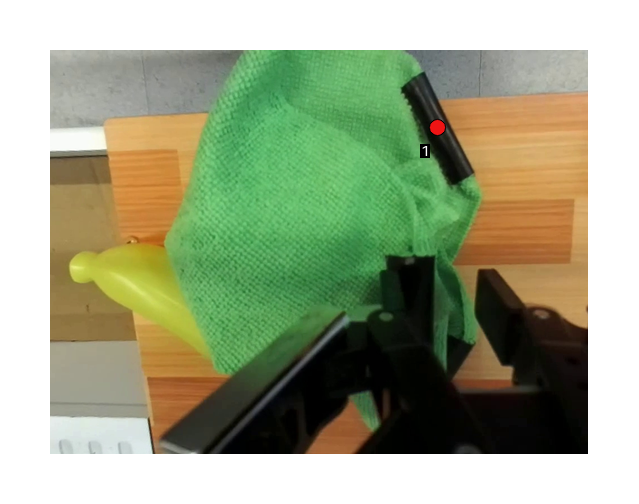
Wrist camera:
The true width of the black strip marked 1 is 0.4 inches.
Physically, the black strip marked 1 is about 1.9 inches in length.
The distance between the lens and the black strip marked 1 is 6.8 inches.
